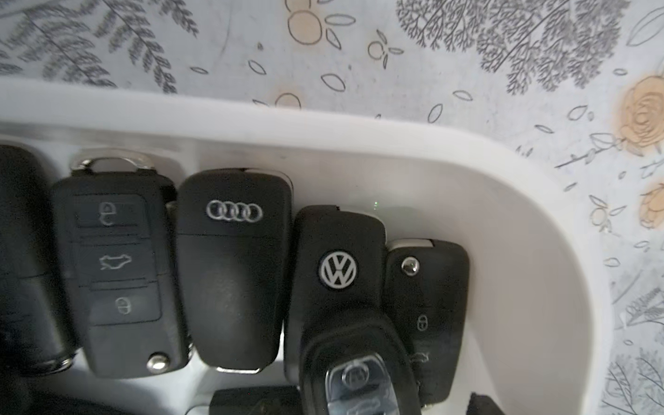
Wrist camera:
Q: Tell me the distance from the viewpoint to the spot at (x=457, y=328). (in centimetres) Roughly is fine.
A: 11
Q: Need depth of the car key @ (x=365, y=401) from the camera. (in centimetres) Roughly is fine.
A: 10
Q: Tell me the distance from the viewpoint to the spot at (x=24, y=195). (in centimetres) Roughly is fine.
A: 10
